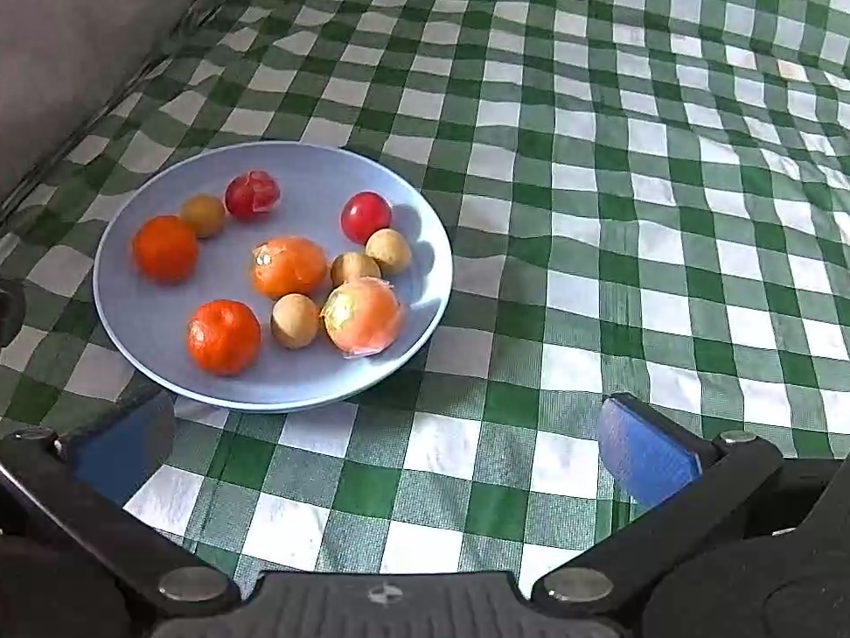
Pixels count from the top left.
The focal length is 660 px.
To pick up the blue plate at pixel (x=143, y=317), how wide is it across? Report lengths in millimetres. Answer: 193 mm
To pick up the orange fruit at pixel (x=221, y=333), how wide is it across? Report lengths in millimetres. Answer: 36 mm
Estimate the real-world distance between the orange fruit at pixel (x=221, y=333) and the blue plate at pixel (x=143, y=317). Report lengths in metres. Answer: 0.054 m
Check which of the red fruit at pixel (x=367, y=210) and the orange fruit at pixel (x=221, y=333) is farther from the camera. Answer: The red fruit
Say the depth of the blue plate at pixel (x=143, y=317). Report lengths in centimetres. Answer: 32.6 cm
